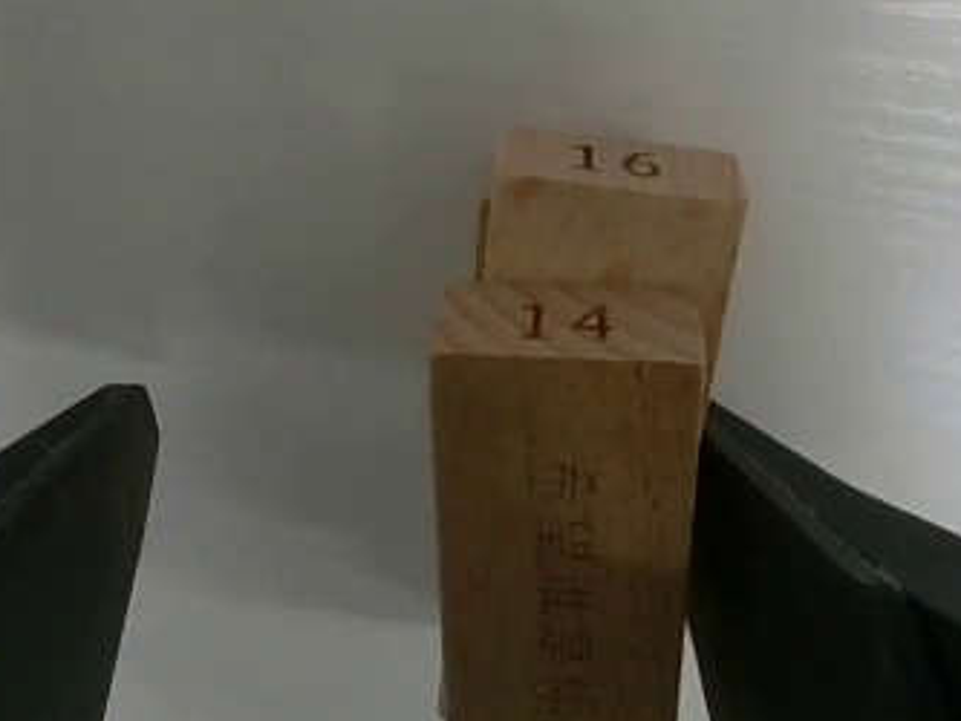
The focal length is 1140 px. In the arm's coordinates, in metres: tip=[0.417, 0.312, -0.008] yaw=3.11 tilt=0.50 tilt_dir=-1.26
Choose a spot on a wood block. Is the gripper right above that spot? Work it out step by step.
Wood block: pixel (567, 390)
Spot straight below the gripper: (406, 400)
Error right in the image: about 0.022 m
Error up in the image: about 0.027 m
Image right, in the arm's axes = (cos(yaw), sin(yaw)) = (cos(3.11), sin(3.11)) = (-1.000, 0.032)
Image up, in the arm's axes = (-sin(yaw), cos(yaw)) = (-0.032, -1.000)
Move = error right * image right + error up * image up = 0.022 * (-1.000, 0.032) + 0.027 * (-0.032, -1.000) = (-0.023, -0.026) m
Target = tip + move = (0.417, 0.312) + (-0.023, -0.026) = (0.394, 0.286) m
Length of the move = sqrt((-0.023)^2 + (-0.026)^2) = 0.035 m
Lined up (within 0.02 m)? 0.035 >= 0.02, so no
